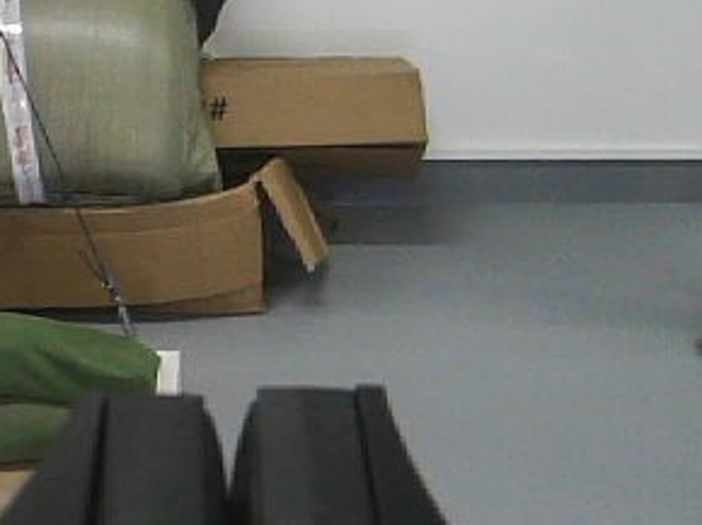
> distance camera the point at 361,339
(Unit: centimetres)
The point at 361,339 sits about 215.8 centimetres away.
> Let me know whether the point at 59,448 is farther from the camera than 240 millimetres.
no
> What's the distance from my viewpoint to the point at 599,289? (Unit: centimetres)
The depth is 238.8 centimetres.
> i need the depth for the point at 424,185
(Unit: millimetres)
Close to 2762 millimetres.
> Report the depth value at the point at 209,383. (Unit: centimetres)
That's 200.9 centimetres.
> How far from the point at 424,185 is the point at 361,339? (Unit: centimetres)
~69.8 centimetres
